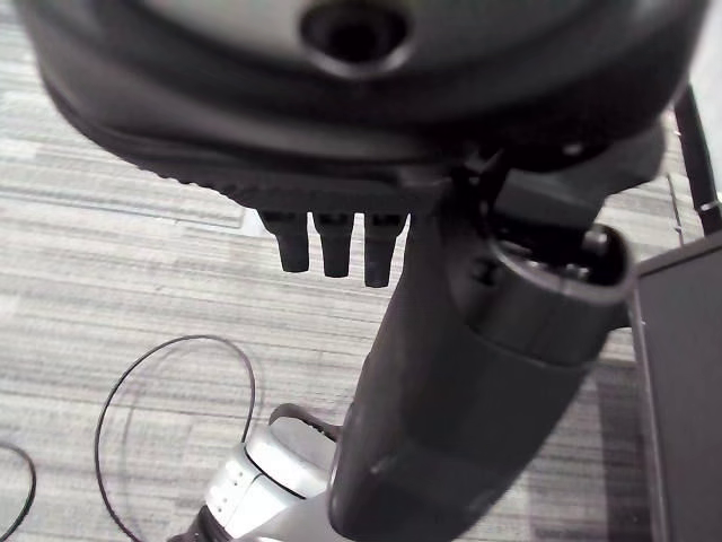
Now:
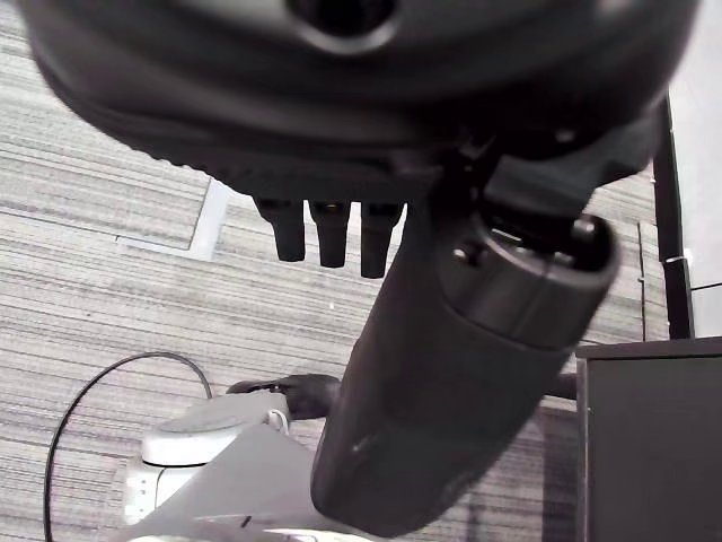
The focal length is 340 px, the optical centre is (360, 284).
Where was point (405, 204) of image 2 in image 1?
on the gripper
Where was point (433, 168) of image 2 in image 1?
on the gripper
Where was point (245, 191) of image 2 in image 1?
on the gripper
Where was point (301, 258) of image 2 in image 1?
on the gripper
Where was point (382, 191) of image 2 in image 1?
on the gripper
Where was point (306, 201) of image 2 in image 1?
on the gripper
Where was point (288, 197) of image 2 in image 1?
on the gripper
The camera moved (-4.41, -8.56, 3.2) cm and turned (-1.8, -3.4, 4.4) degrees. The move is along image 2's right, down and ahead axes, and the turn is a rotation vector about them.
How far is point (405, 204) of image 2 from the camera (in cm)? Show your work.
In image 1: it moves with the camera, so can't triangulate
Estimated depth: about 11.4 cm
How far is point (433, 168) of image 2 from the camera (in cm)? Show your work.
In image 1: it moves with the camera, so can't triangulate
Estimated depth: about 6.4 cm
